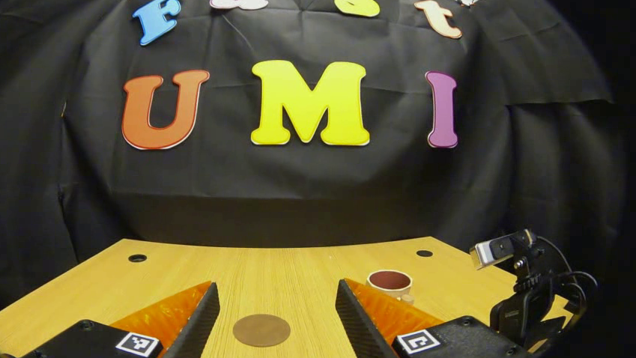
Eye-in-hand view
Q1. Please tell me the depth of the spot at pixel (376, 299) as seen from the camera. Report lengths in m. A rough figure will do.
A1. 0.12 metres

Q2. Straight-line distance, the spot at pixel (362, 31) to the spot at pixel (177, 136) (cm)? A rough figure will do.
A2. 70 centimetres

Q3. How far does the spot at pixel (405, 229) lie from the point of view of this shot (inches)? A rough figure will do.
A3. 29 inches

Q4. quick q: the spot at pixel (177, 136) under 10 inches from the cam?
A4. no

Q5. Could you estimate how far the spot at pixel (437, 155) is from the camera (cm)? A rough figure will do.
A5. 72 centimetres

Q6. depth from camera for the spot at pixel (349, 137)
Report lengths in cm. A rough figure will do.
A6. 66 centimetres

